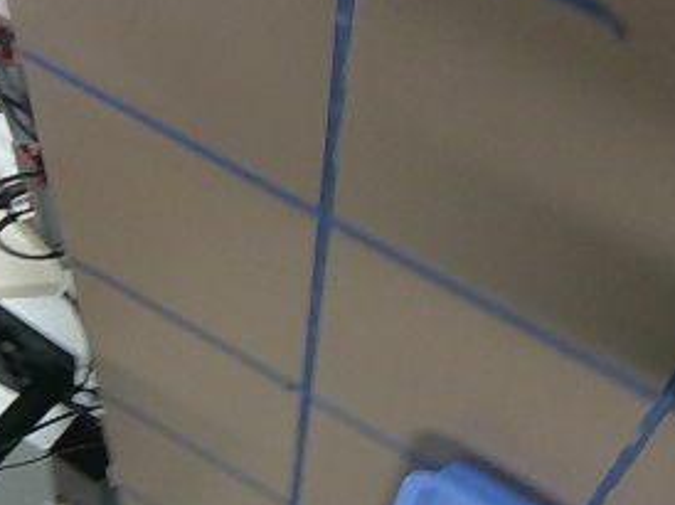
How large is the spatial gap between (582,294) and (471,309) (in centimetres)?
8.9

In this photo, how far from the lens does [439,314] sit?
28.84 inches

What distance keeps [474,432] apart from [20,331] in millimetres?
726

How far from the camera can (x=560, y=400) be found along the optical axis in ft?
2.39

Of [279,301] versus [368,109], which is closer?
[368,109]

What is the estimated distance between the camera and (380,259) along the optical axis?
2.380 ft

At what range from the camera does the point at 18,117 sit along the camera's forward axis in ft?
3.04

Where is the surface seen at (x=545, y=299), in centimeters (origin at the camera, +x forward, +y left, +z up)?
(66.2, -12.1, -2.7)

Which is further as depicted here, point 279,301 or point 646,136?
point 279,301

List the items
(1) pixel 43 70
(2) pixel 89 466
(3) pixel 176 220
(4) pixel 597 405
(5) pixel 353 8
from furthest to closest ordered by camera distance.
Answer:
(2) pixel 89 466 → (3) pixel 176 220 → (1) pixel 43 70 → (4) pixel 597 405 → (5) pixel 353 8

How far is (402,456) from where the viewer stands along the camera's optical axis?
0.91 meters

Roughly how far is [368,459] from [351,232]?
29.2 cm

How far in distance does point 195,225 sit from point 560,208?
308mm

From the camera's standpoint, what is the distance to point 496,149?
594 mm

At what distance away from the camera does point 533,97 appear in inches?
21.83

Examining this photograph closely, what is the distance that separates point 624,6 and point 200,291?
479 mm

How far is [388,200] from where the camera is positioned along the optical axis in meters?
0.68

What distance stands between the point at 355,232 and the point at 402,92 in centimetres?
13.8

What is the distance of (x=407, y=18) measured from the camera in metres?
0.56

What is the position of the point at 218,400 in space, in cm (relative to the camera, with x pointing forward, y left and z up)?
(102.0, 10.6, -13.2)

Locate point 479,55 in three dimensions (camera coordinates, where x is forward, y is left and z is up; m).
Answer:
(0.554, -0.068, 0.095)

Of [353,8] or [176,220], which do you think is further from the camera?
[176,220]

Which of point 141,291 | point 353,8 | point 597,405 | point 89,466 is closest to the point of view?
point 353,8
